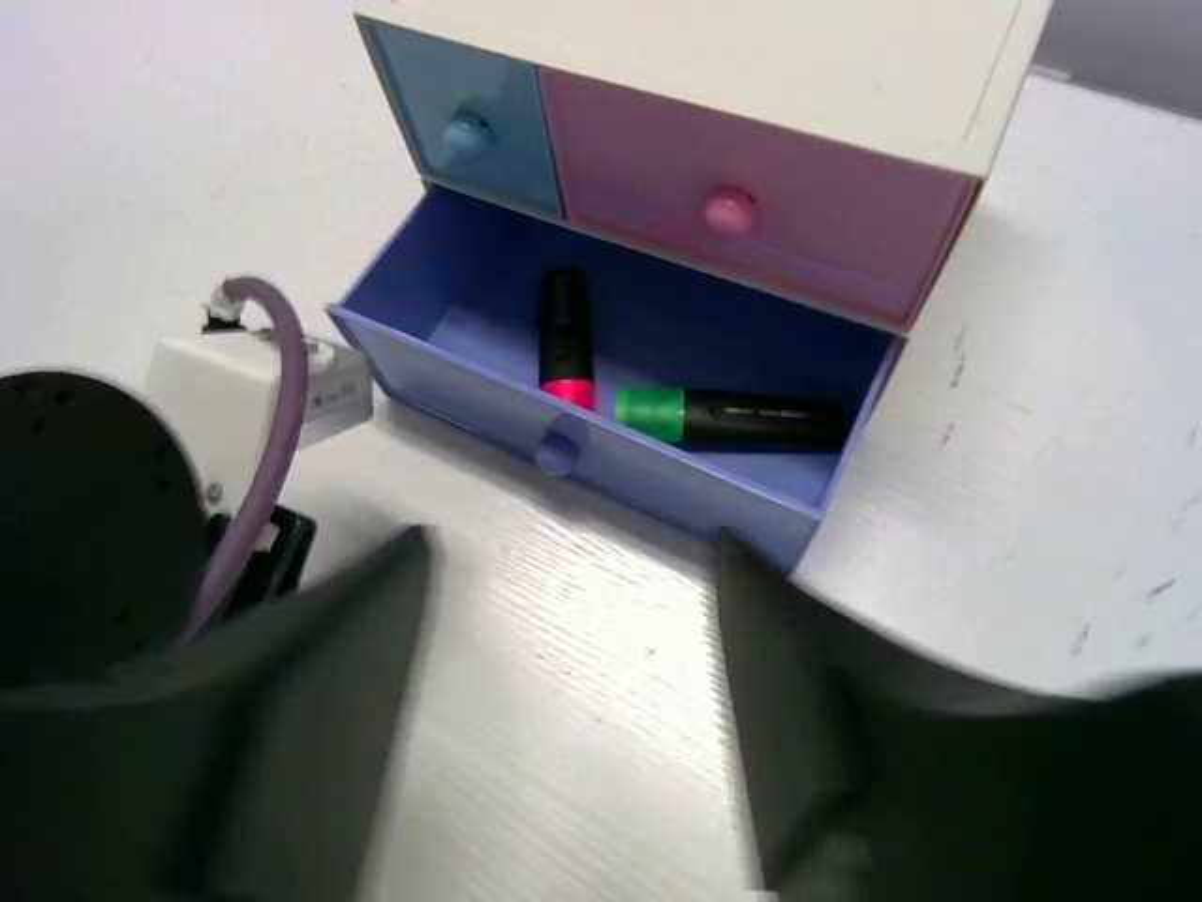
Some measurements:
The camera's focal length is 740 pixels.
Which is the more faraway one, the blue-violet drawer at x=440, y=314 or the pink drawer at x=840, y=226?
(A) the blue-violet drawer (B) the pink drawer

(A) the blue-violet drawer

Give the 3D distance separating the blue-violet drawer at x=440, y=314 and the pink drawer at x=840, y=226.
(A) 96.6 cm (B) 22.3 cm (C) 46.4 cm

(B) 22.3 cm

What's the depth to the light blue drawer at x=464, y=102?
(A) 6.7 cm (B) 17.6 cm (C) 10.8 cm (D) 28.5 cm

(D) 28.5 cm

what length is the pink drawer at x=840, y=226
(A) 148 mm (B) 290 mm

(A) 148 mm

